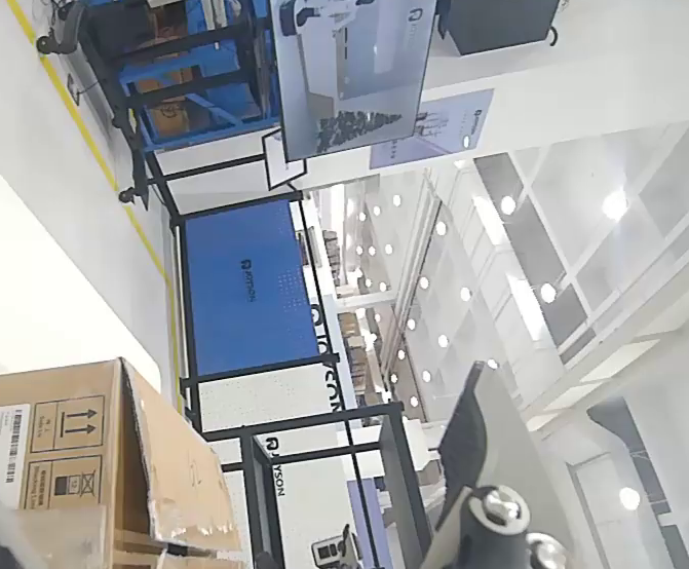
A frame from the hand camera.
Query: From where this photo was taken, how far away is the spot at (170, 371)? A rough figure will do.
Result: 10 ft
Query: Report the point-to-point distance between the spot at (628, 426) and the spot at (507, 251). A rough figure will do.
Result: 7 ft
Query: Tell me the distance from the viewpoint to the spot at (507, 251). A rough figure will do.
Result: 19 ft
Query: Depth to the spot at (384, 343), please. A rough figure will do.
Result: 20 ft
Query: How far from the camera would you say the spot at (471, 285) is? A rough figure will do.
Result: 20 ft
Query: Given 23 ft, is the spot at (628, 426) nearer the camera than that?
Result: Yep
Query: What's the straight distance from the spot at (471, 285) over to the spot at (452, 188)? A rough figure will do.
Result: 4 ft
